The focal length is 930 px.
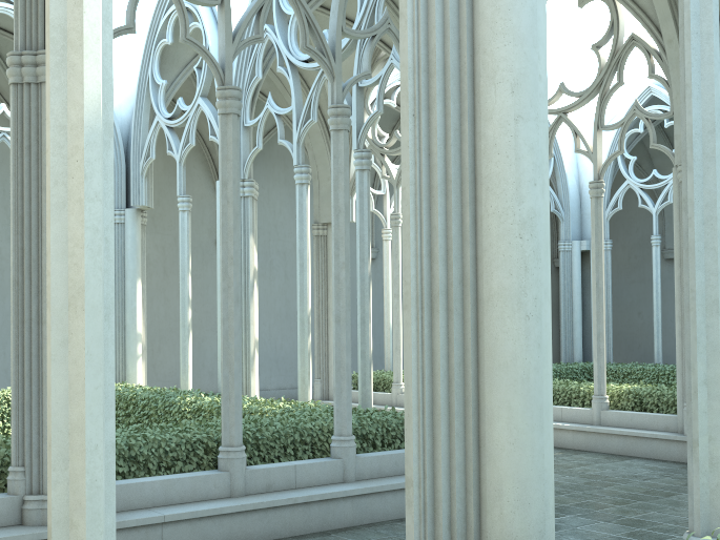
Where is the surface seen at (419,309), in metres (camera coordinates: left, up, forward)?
(-0.23, -0.15, 3.57)

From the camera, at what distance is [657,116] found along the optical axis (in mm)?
13864

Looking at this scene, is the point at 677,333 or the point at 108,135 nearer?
the point at 108,135

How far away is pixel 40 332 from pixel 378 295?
63.0 feet

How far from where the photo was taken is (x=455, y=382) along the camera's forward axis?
3.55m

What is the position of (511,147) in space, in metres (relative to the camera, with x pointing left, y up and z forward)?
(-0.56, 0.45, 3.54)

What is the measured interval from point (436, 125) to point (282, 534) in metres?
5.50

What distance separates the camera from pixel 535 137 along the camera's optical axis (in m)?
3.56

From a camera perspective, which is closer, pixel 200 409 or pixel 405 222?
pixel 405 222

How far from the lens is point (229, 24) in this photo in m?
8.61

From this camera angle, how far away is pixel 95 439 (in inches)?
105

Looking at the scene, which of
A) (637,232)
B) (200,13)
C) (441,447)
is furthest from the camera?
(637,232)

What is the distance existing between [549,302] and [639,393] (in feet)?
37.8

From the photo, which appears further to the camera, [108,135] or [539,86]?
[539,86]

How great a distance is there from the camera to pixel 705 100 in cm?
485

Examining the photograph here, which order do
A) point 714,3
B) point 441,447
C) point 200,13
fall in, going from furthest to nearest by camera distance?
point 200,13
point 714,3
point 441,447

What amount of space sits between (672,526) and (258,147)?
24.9ft

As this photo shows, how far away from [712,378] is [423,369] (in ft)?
6.35

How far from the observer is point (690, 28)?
4876mm

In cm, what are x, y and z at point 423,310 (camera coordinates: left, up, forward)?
(-24, -15, 357)

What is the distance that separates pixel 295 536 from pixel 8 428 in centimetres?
783

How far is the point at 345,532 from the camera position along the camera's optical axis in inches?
332

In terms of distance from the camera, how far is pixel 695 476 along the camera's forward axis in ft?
15.6
